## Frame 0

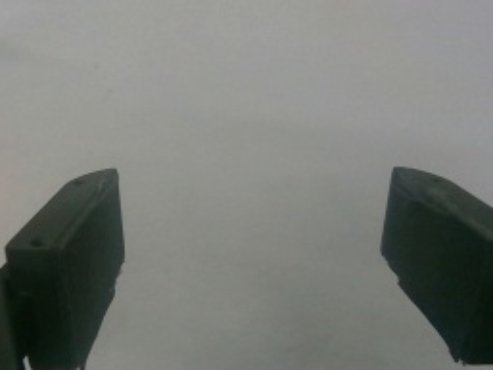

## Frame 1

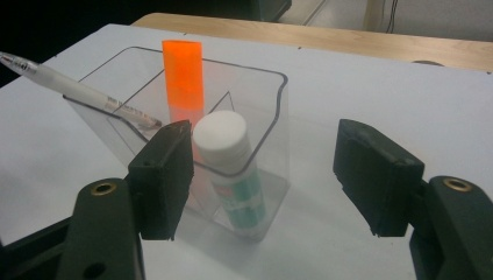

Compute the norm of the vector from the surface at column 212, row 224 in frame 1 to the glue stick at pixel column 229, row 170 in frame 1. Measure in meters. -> 0.089
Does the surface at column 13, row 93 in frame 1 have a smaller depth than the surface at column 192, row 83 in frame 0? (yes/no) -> no
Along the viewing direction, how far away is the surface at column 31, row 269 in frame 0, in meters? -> 0.064
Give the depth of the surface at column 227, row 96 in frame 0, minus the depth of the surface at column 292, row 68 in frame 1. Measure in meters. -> -0.128
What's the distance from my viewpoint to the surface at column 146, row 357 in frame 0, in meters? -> 0.125
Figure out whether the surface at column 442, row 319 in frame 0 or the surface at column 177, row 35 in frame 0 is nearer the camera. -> surface at column 442, row 319 in frame 0
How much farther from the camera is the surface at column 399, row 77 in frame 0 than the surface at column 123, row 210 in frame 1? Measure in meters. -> 0.128
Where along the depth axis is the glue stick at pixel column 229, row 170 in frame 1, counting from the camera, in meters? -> 0.121
